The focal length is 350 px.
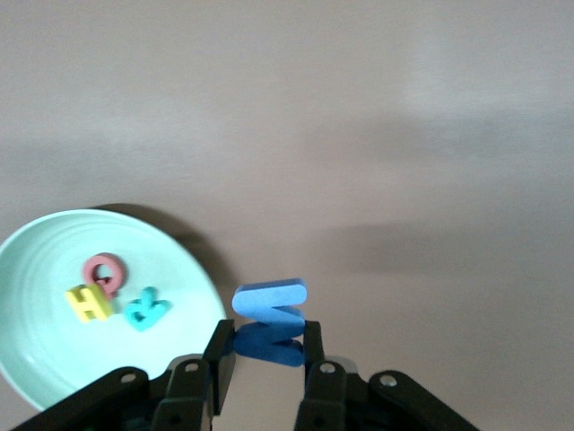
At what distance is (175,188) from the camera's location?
0.891 feet

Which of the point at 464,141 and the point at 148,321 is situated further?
the point at 148,321

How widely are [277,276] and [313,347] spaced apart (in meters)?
0.15

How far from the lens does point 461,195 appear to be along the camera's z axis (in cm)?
26.3

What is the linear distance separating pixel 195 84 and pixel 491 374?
1.114ft

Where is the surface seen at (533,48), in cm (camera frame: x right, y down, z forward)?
(16.9, -11.8, 23.9)

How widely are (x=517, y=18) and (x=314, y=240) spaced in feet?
0.69

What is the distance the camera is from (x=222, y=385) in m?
0.13

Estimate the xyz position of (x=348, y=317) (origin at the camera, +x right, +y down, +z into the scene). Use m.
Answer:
(0.049, 0.082, 0.291)

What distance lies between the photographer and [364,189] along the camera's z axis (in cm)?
26.6

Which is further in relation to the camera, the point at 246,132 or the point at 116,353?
the point at 116,353

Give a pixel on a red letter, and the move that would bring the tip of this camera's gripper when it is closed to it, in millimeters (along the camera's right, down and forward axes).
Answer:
(103, 270), offset (-143, -20, 120)

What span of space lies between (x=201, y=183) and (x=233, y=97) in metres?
0.07

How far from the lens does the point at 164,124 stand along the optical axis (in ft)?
0.86

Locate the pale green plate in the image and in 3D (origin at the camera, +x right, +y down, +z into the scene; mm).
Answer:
(36, 351), at (-220, 115, 299)

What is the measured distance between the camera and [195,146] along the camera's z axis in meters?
0.26

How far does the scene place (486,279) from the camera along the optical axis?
278 mm

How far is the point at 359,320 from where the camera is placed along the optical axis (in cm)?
29.1

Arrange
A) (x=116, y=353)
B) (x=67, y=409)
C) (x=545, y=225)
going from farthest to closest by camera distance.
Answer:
(x=116, y=353), (x=545, y=225), (x=67, y=409)
